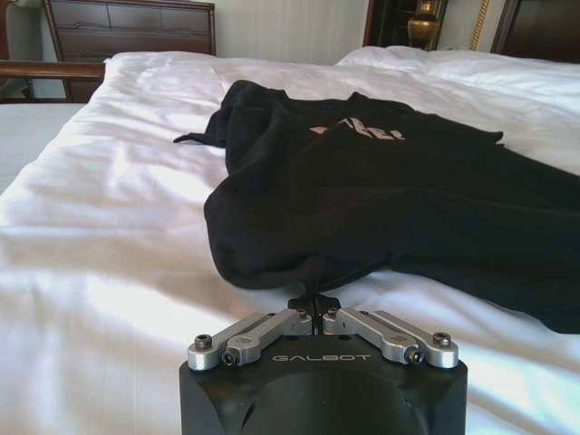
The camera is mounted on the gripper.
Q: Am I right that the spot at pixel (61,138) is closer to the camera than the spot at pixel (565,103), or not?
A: yes
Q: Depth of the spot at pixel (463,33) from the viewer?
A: about 94.3 in
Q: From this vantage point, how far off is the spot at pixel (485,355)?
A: about 7.9 in
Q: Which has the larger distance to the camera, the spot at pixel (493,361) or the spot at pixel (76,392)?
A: the spot at pixel (493,361)
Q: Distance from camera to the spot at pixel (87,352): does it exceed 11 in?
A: no
